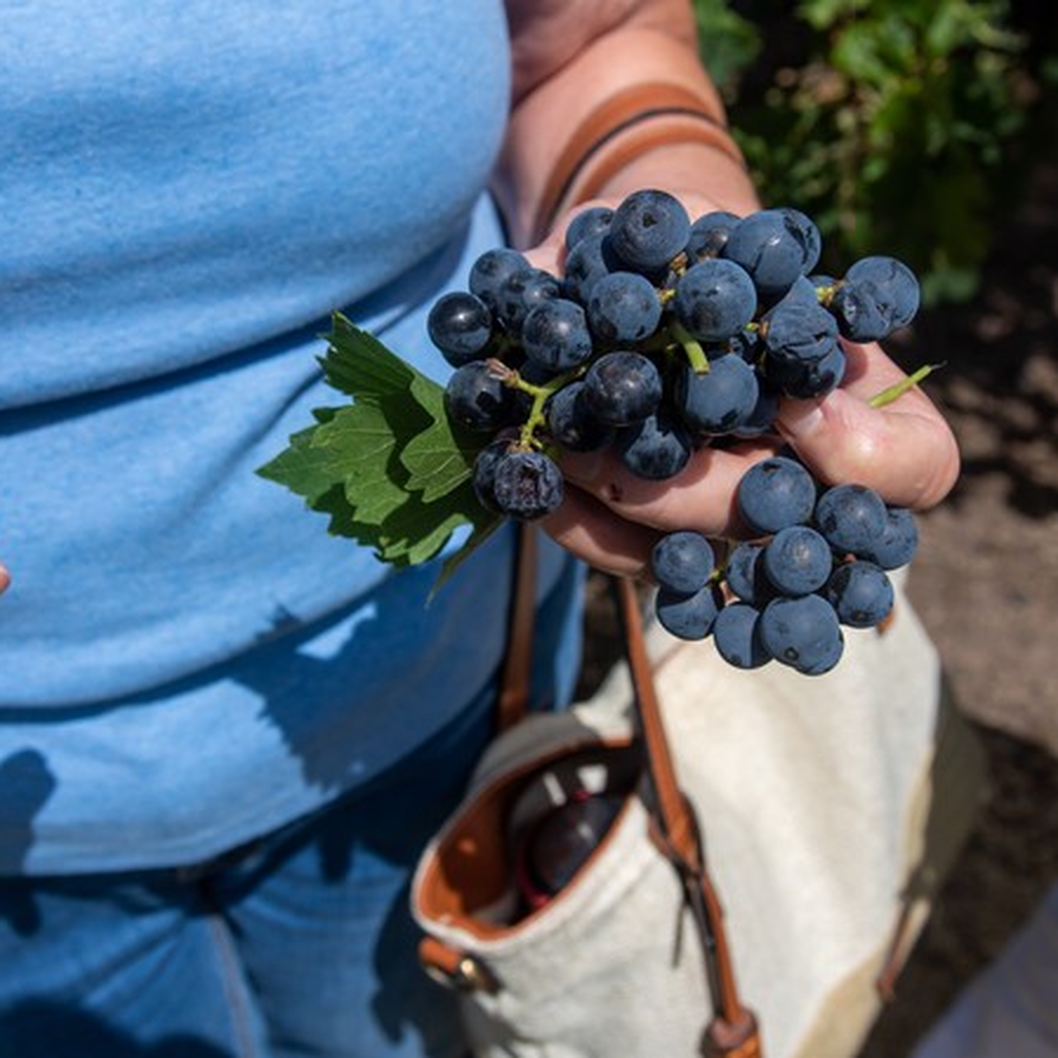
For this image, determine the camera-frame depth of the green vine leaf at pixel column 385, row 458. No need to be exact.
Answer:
Estimated at 65 cm.
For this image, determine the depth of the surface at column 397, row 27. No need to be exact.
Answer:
Estimated at 69 cm.
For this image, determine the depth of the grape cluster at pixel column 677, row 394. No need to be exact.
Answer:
Estimated at 59 cm.
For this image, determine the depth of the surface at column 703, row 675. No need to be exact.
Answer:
Estimated at 85 cm.
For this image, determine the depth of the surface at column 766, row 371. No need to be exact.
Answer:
Estimated at 59 cm.
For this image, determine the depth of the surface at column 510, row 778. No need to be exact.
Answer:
Estimated at 81 cm.
